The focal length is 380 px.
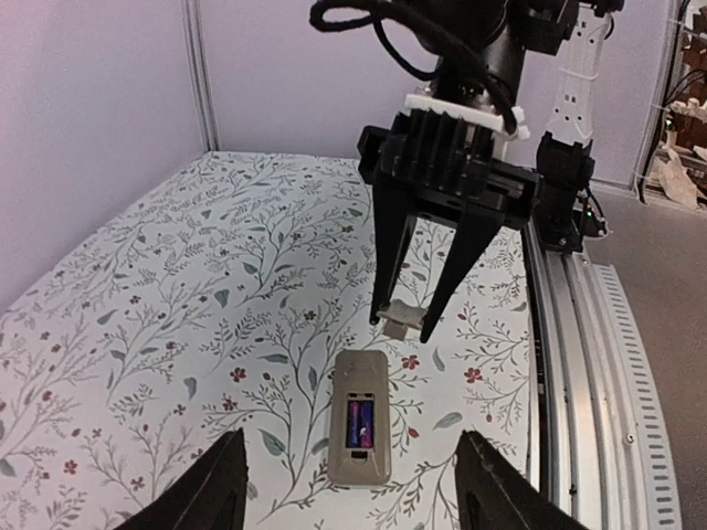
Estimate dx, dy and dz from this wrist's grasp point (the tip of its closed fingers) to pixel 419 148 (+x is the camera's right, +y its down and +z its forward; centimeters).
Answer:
(2.0, -8.5, 1.4)

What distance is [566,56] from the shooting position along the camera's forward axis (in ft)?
1.285

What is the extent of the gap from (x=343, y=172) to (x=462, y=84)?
533mm

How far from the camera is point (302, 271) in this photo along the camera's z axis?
1.560 feet

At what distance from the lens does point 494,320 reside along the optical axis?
0.393 meters

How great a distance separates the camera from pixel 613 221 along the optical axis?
0.559 metres

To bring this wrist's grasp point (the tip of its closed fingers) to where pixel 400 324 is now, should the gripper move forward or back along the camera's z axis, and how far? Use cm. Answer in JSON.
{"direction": "forward", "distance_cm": 9.1}

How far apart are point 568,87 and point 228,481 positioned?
0.546m

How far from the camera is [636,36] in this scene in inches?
19.37

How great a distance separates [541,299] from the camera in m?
0.419

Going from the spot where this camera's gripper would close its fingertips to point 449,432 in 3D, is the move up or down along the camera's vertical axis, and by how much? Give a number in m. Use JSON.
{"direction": "down", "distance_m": 0.095}

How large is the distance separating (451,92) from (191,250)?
17.48 inches

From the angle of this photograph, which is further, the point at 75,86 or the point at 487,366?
the point at 75,86

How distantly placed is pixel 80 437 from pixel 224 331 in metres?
0.197

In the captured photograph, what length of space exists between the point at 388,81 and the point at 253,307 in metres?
0.536

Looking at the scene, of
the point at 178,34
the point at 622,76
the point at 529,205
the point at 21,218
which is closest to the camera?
the point at 529,205

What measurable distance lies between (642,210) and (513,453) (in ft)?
2.010

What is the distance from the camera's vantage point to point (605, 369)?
0.321 meters

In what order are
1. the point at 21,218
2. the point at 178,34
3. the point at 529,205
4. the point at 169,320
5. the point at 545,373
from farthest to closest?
1. the point at 178,34
2. the point at 21,218
3. the point at 169,320
4. the point at 545,373
5. the point at 529,205

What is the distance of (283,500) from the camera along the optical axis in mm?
247

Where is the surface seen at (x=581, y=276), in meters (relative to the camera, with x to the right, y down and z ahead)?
(0.311, 0.022, 0.443)

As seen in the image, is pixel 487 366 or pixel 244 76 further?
pixel 244 76

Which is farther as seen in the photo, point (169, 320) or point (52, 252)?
point (52, 252)

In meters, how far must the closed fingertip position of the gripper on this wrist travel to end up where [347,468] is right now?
0.190

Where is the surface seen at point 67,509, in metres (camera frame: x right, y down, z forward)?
(-0.245, 0.217, 0.213)

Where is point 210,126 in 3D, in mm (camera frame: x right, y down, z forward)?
(-353, -338, 868)

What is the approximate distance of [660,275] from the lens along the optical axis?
0.437m
